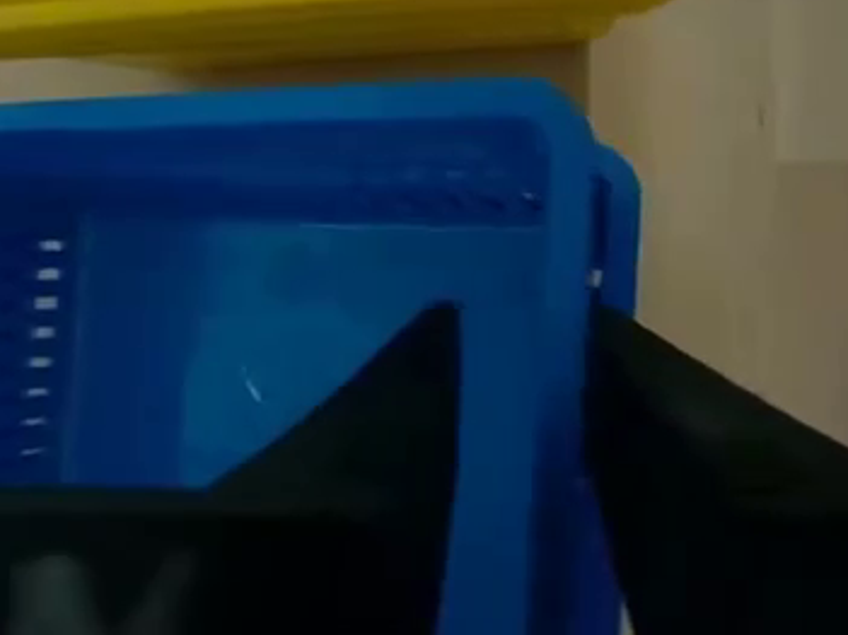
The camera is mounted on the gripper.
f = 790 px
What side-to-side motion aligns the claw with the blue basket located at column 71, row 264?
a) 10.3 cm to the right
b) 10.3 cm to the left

b) 10.3 cm to the left

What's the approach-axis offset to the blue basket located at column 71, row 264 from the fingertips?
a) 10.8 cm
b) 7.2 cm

b) 7.2 cm

